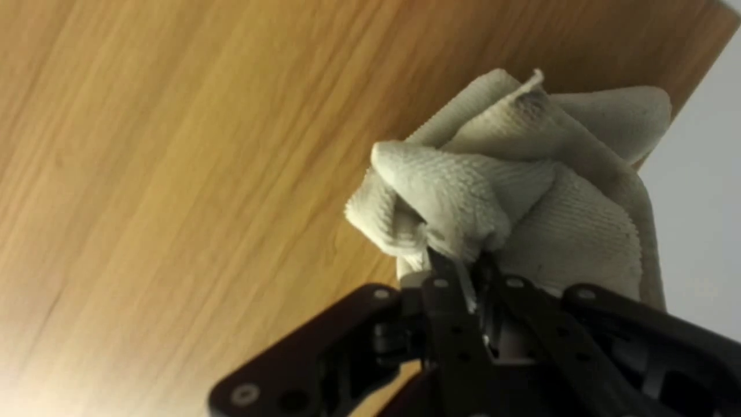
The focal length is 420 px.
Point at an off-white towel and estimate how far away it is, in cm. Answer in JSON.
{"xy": [507, 181], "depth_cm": 14.8}
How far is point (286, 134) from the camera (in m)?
0.181
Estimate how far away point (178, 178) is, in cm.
18.1
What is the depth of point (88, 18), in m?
0.165
